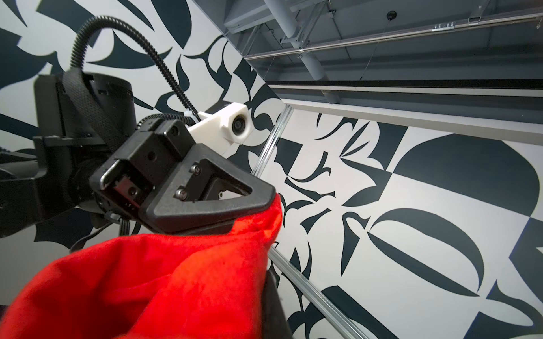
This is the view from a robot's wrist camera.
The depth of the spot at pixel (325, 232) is 599 mm.
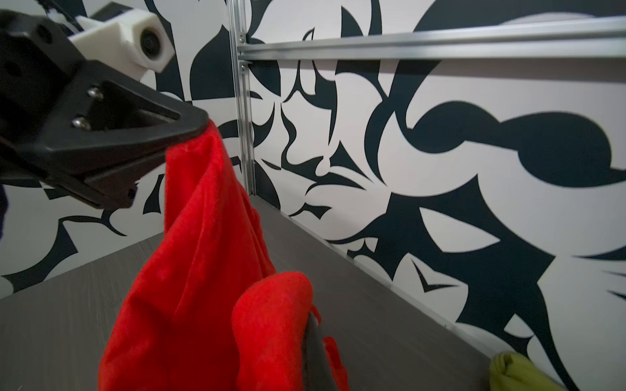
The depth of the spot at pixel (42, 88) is 117 mm.
